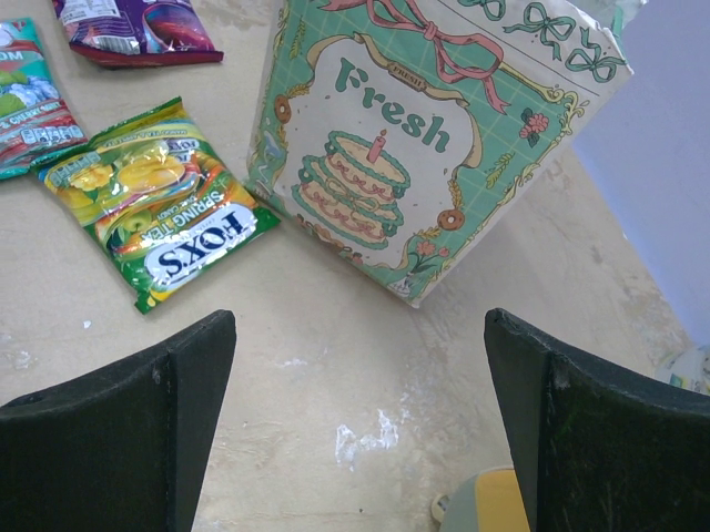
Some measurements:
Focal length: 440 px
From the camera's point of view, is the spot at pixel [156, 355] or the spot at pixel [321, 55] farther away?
the spot at pixel [321, 55]
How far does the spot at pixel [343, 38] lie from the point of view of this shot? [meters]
0.27 meters
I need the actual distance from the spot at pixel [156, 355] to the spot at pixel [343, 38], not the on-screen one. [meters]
0.23 meters
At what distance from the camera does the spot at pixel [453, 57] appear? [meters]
0.24 meters
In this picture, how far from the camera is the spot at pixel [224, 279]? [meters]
0.38 meters
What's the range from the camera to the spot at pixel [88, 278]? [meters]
0.34 meters
